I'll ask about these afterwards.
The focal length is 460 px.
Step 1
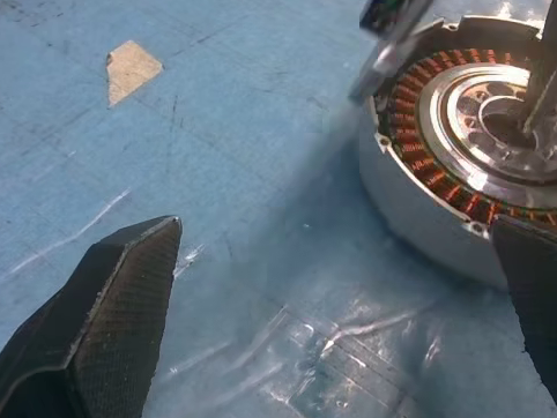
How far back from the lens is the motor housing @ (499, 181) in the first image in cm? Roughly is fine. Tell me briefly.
It's roughly 13 cm from the lens.
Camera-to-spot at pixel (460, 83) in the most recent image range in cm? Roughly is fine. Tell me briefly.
About 15 cm from the camera.
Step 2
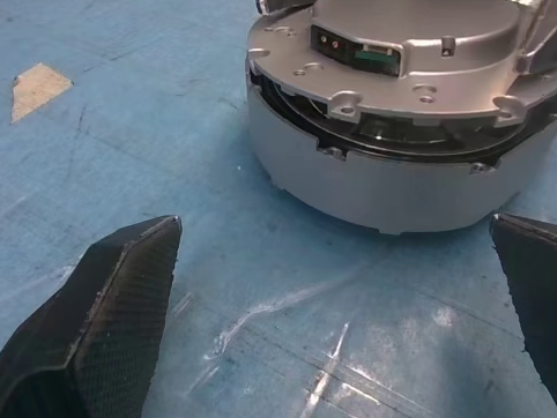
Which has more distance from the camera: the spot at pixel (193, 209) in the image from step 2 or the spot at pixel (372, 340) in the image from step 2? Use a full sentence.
The spot at pixel (193, 209) in the image from step 2 is the more distant one.
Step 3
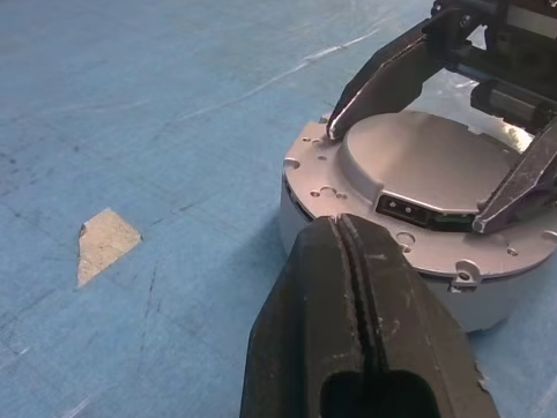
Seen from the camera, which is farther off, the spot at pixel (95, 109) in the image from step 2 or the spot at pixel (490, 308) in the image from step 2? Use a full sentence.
The spot at pixel (95, 109) in the image from step 2 is further away.
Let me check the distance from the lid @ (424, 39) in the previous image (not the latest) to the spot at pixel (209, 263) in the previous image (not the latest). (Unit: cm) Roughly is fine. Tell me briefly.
Roughly 8 cm.
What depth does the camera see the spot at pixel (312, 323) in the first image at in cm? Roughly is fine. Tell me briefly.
About 13 cm from the camera.
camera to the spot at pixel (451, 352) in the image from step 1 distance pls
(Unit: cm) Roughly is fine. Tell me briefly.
13 cm or so.
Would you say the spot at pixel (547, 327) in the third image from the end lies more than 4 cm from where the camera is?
yes
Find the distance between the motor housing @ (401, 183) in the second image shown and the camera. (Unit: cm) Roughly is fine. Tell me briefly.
Its depth is about 11 cm.
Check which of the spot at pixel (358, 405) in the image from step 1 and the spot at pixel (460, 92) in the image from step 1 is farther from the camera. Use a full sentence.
I think the spot at pixel (460, 92) in the image from step 1.
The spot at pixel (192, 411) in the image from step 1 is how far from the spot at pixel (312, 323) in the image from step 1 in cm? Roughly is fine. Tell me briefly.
I'd say 4 cm.
